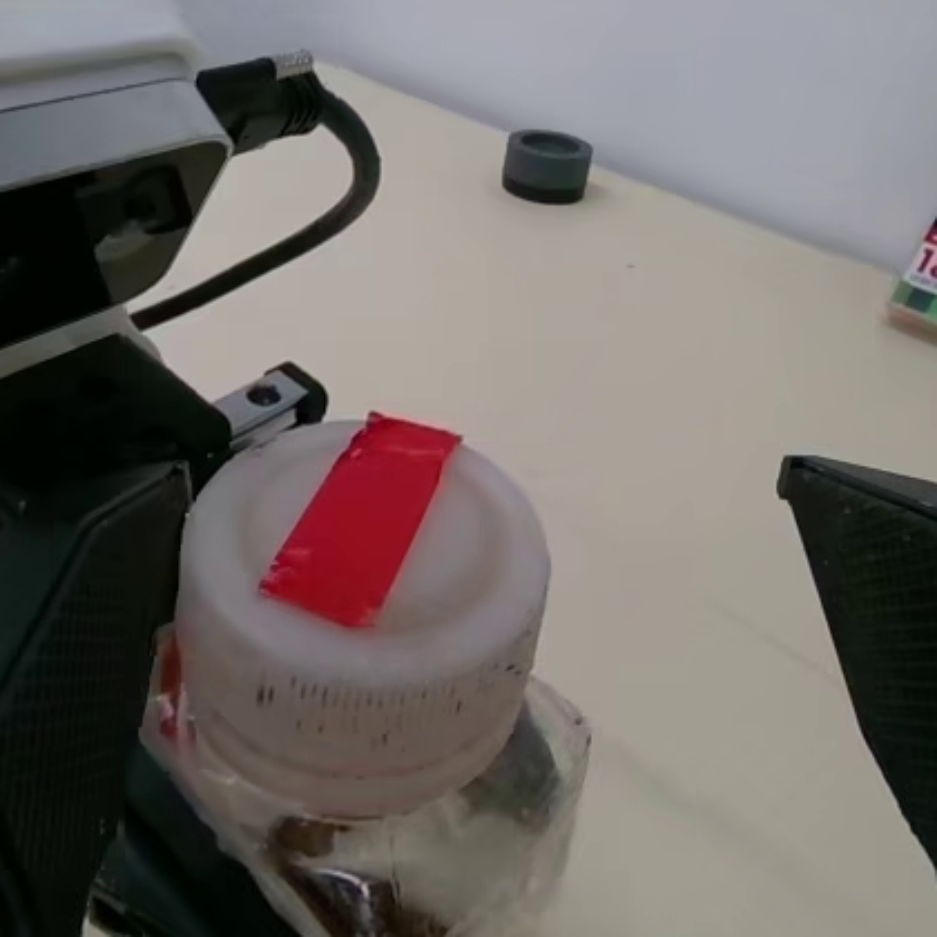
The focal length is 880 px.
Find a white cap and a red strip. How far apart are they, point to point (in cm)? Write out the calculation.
White cap: pixel (362, 723), depth ≈ 8.6 cm
Red strip: pixel (337, 563), depth ≈ 9.3 cm
Offset across the image ≈ 1.5 cm
Depth offset = 9.3 - 8.6 = 0.7 cm
Straight-line distance = sqrt(offset across the image^2 + depth offset^2) = sqrt(1.5^2 + 0.7^2) = 1.7 cm
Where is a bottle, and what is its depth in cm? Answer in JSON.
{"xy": [389, 768], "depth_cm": 8.9}
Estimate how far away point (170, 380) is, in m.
0.152
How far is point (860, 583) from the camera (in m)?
0.086
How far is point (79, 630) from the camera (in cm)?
7.1
